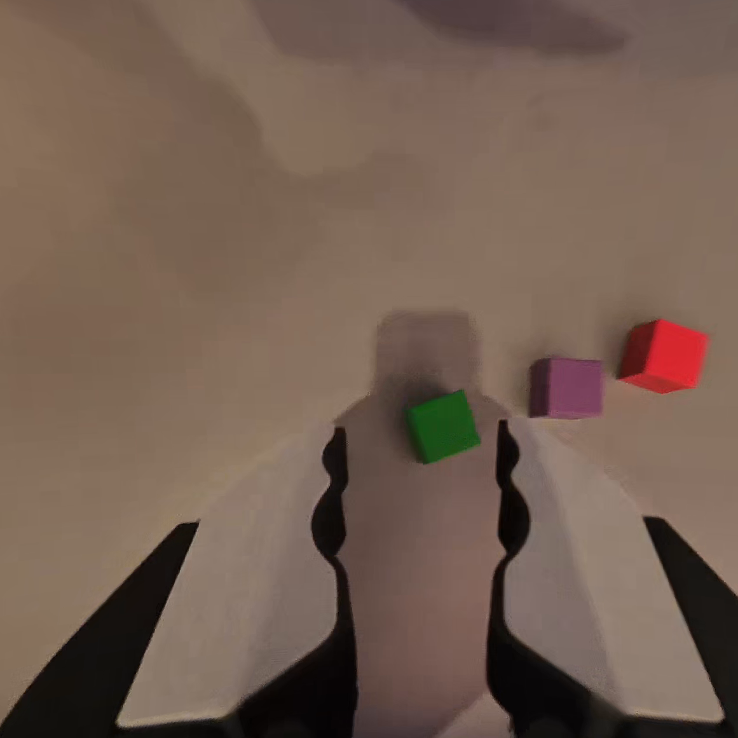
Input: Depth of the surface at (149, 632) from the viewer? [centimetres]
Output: 7.1 centimetres
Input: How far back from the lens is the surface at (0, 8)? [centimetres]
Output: 25.8 centimetres
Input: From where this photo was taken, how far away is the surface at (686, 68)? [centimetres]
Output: 26.9 centimetres
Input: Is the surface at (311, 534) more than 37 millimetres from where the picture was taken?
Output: yes
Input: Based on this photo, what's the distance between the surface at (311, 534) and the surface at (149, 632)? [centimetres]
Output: 2.9 centimetres
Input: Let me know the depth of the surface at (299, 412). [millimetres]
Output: 233 millimetres
